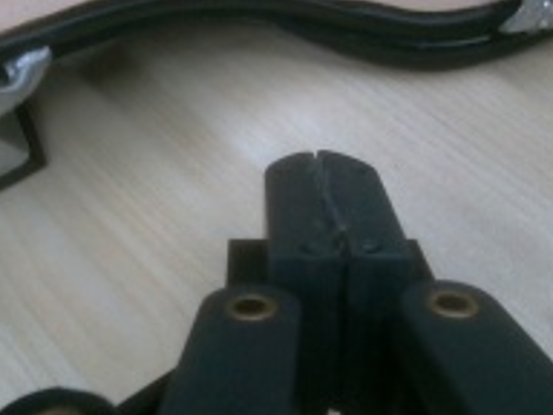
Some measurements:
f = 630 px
What's the straight distance from pixel column 522, row 185 over to pixel column 540, row 82? I need it in cm.
2.7 centimetres
Tell me the distance from the viewpoint to pixel column 522, row 185. I need it in cm.
13.9 centimetres
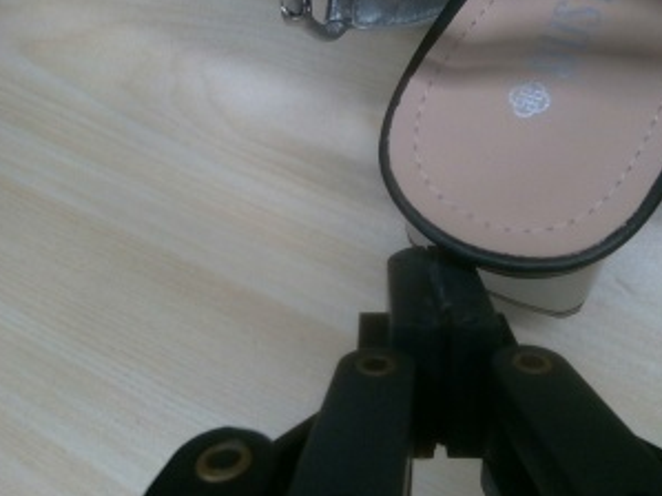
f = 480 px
What's the straight distance from pixel column 381, row 280 over to pixel column 437, row 486? I need it in cm.
6.4 centimetres
Tell me the distance from the viewpoint to pixel column 238, row 246. I need it in cm.
17.0 centimetres
